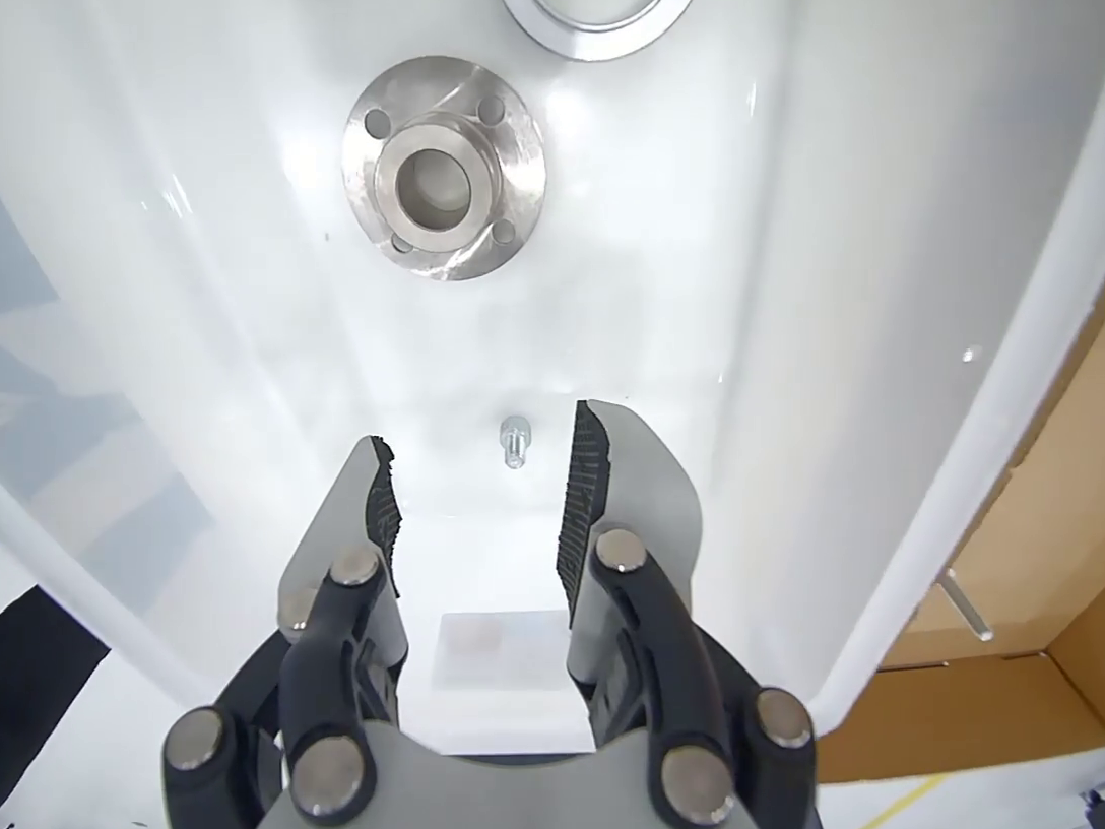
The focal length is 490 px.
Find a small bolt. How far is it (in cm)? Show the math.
Position in the image: (512, 442)
Endpoints: (515, 416), (515, 469)
Size in pixels = 469 − 416 = 53 px
Physical size ≈ 2.1 cm
Distance = focal length × physical size ÷ size in pixels = 490 × 2.1 ÷ 53 = 19.4 cm
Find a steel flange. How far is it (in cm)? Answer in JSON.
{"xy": [445, 170], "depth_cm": 12.5}
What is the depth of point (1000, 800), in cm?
271.6
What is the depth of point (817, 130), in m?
0.129
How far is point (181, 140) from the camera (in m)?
0.135
